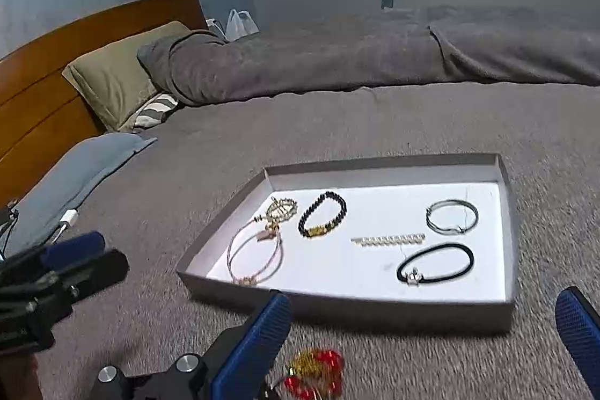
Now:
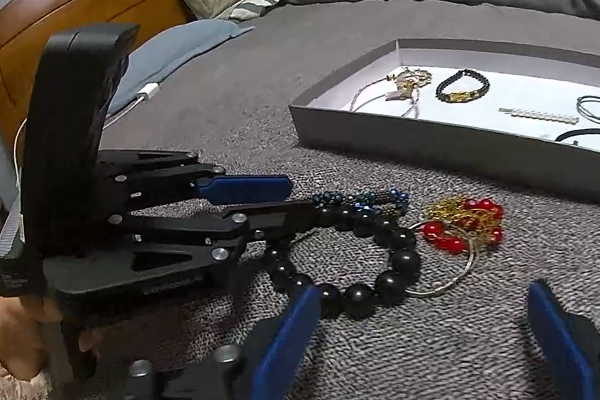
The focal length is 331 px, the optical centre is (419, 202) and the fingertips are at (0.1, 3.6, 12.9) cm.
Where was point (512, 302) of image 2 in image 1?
out of view
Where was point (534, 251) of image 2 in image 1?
[368, 393]
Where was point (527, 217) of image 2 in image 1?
[364, 362]
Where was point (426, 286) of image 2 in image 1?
out of view
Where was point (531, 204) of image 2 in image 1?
[369, 346]
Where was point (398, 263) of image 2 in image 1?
out of view
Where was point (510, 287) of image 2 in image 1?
out of view
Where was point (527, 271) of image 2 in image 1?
out of view
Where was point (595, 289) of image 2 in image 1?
out of view
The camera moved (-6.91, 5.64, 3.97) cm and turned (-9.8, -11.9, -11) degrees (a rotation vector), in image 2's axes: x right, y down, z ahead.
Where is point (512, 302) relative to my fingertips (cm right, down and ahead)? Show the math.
Same point in image 1: out of view, so can't triangulate
Depth ≈ 13.6 cm
Right of the camera ≈ 4.1 cm
Down from the camera ≈ 4.4 cm
Offset = (right, down, depth) - fingertips = (4.1, 4.4, 13.6) - (0.1, 3.6, 12.9) = (4.0, 0.8, 0.7) cm
Between the fingers? maybe
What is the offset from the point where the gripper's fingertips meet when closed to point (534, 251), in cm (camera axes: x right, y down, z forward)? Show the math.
Same point in image 1: (368, 393)
Lens distortion: too large to triangulate
Depth ≈ 15.8 cm
Right of the camera ≈ 5.8 cm
Down from the camera ≈ 2.5 cm
Offset = (right, down, depth) - fingertips = (5.8, 2.5, 15.8) - (0.1, 3.6, 12.9) = (5.7, -1.1, 2.9) cm
Between the fingers? no
